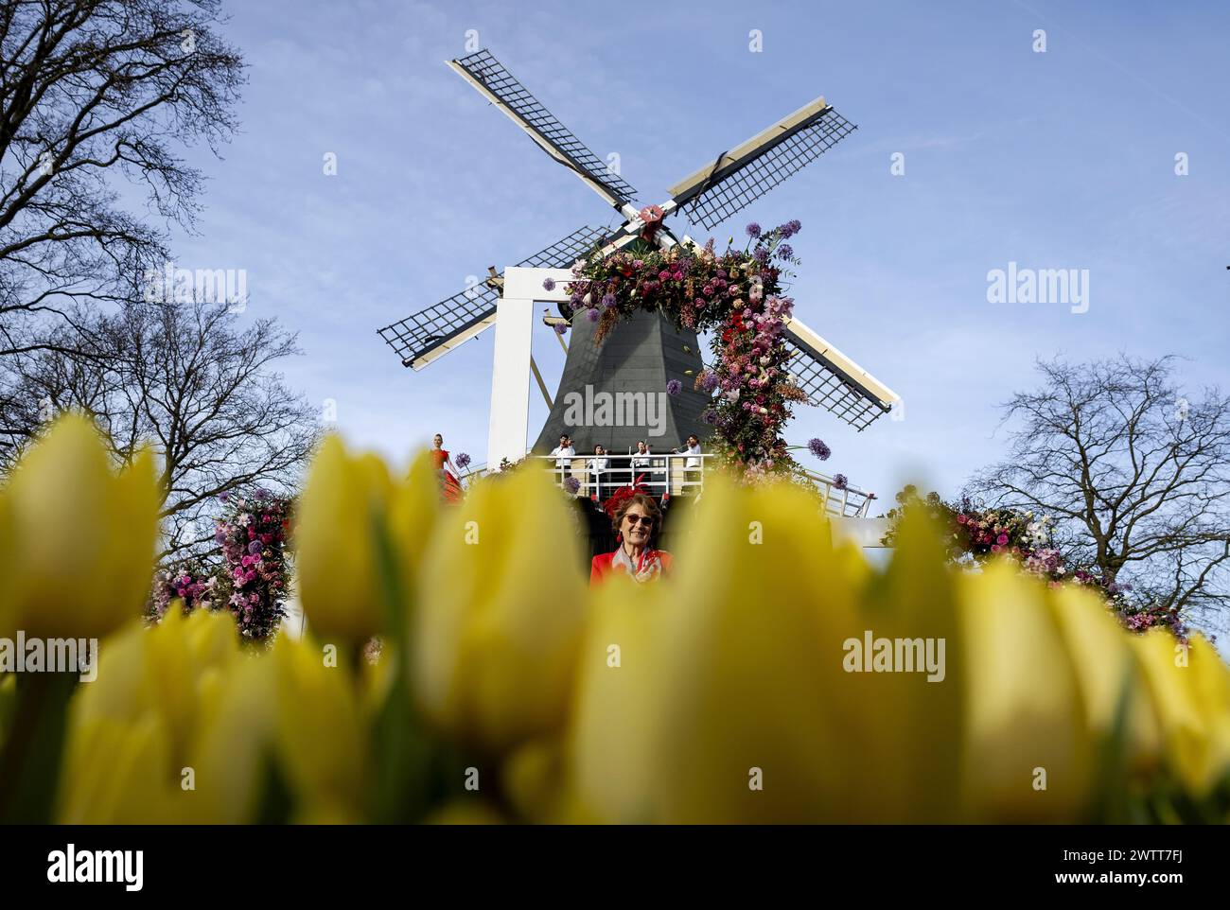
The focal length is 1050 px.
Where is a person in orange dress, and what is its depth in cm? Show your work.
Position in the image: (632, 540)
Edge pixels: (630, 576), (636, 484)
Apparent size = √((636 − 630)² + (576 − 484)²) = 92 px
Physical size ≈ 43.0 cm
Distance from the camera = focal length × physical size ÷ apparent size = 1050 × 43.0 ÷ 92 = 490.8 cm
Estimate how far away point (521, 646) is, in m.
1.012
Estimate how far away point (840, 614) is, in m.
0.954
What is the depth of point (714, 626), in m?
0.940
